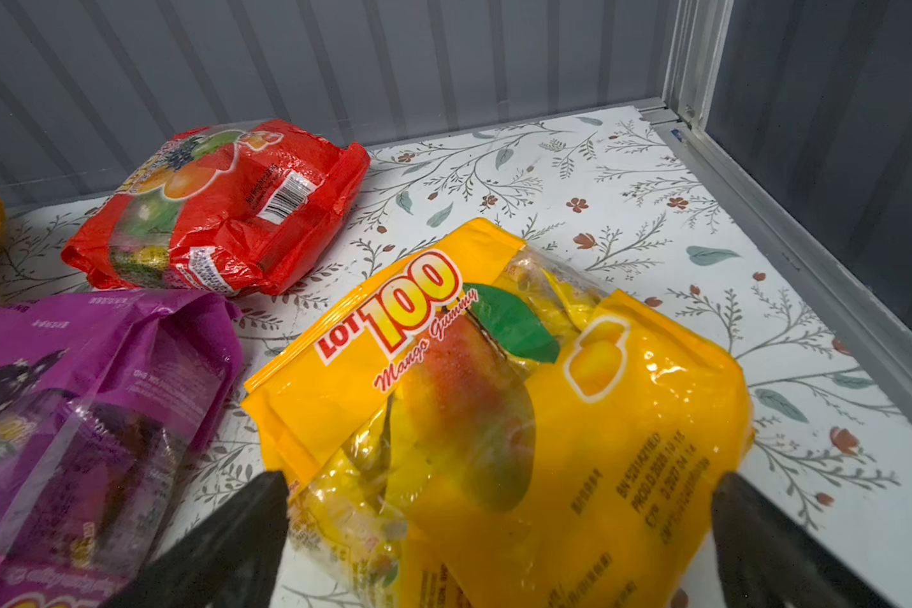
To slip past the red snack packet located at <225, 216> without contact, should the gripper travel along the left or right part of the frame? right
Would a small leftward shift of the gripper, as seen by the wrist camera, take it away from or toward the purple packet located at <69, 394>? toward
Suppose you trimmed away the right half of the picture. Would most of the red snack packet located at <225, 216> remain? yes
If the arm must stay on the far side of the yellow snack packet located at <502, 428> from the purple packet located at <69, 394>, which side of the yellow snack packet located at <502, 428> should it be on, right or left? right
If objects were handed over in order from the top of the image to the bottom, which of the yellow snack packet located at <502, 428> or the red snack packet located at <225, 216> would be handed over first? the red snack packet
